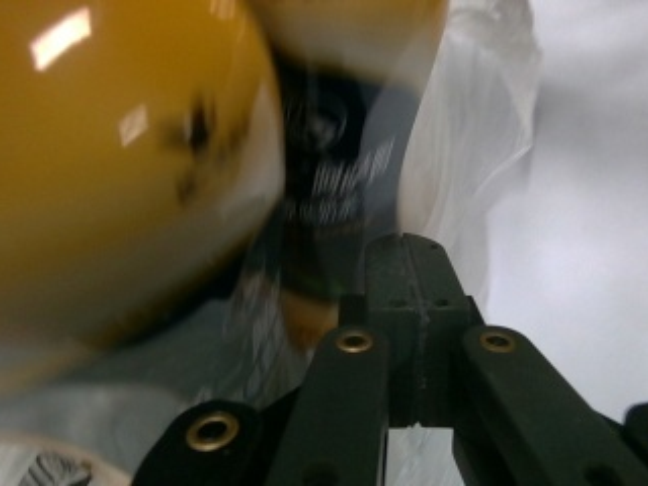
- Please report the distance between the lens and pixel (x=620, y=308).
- 16.5cm
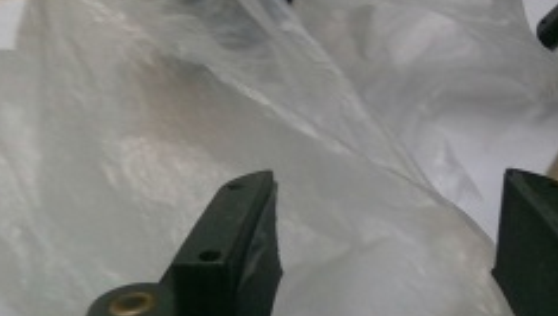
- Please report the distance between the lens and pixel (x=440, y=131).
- 32.2cm
